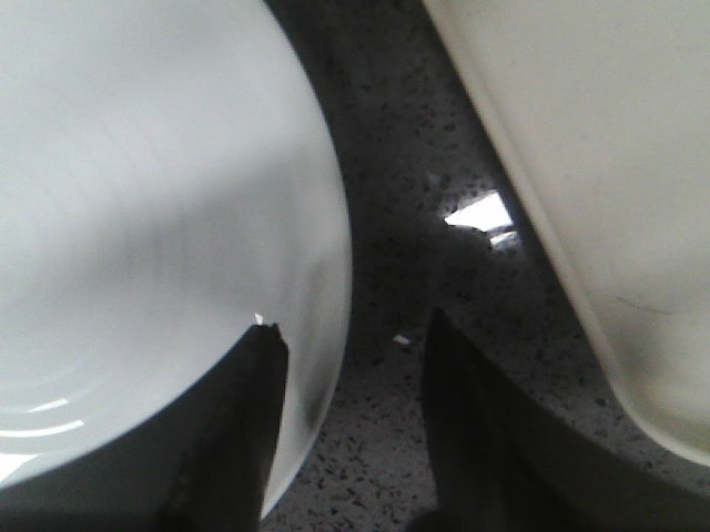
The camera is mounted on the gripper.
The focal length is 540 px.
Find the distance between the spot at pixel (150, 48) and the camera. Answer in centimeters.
12.5 centimeters
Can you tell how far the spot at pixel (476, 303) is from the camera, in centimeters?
13.2 centimeters
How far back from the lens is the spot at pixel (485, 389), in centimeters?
9.3 centimeters
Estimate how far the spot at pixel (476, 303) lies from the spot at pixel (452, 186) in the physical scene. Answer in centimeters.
2.9 centimeters
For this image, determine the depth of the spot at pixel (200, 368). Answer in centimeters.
13.7 centimeters
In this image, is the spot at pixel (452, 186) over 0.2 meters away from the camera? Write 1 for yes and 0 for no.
0
